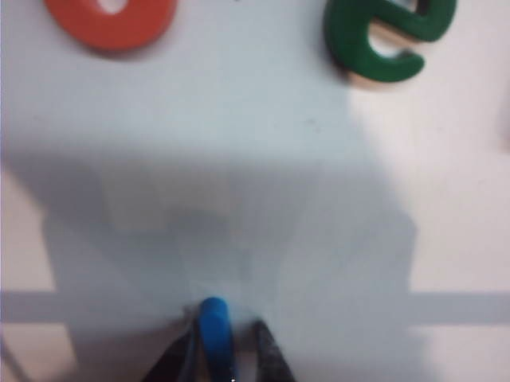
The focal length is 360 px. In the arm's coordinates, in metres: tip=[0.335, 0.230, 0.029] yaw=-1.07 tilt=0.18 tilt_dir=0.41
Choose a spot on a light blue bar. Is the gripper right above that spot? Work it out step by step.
Light blue bar: pixel (214, 326)
Where the gripper would land: (225, 330)
Error right in the picture ≈ -0.001 m
Error up in the picture ≈ 0.012 m
Picture right, in the arm's axes = (cos(yaw), sin(yaw)) = (cos(-1.07), sin(-1.07)) = (0.480, -0.877)
Picture up, in the arm's axes = (-sin(yaw), cos(yaw)) = (0.877, 0.480)
Move = error right · picture right + error up · picture up = -0.001 · (0.480, -0.877) + 0.012 · (0.877, 0.480) = (0.010, 0.007) m
Target = tip + move = (0.335, 0.230) + (0.010, 0.007) = (0.345, 0.237) m
Length of the move = √(0.010² + 0.007²) = 0.012 m
Lined up (within 0.02 m)? 0.012 < 0.02, so yes
